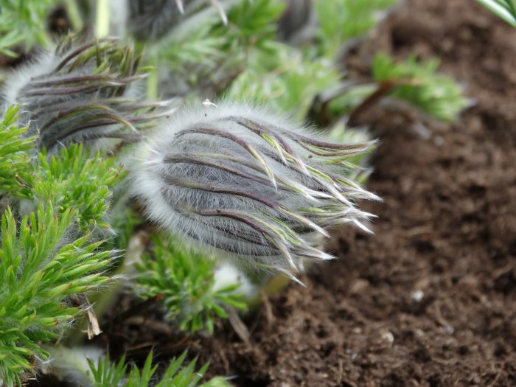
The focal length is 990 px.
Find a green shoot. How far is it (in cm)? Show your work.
Location: (184, 286)
Edges: (144, 254), (225, 318)
Span in the image = sqrt((225 - 144)^2 + (318 - 254)^2) = 103 px
Physical span ≈ 2.0 cm
Distance = focal length * physical span / span in the image = 990 * 2.0 / 103 = 19.2 cm
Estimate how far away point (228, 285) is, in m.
0.197
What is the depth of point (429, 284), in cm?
21.5
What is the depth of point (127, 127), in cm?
18.9
